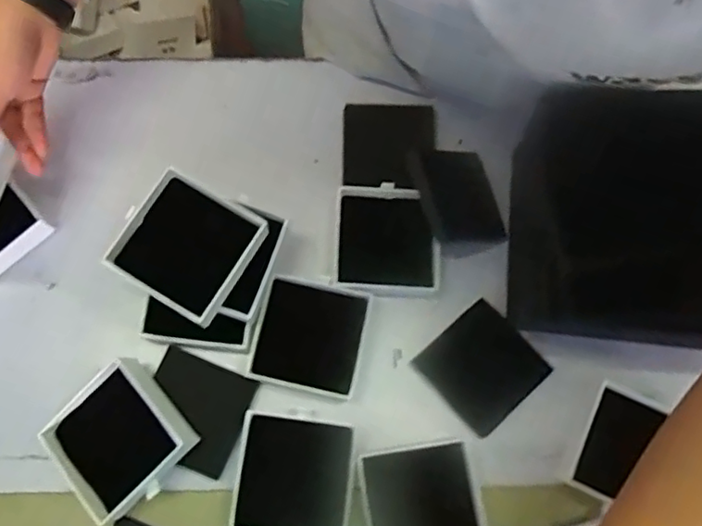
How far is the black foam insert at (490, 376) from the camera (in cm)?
49.0
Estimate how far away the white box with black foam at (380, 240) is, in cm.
50.9
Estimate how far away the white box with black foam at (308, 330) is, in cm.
48.8
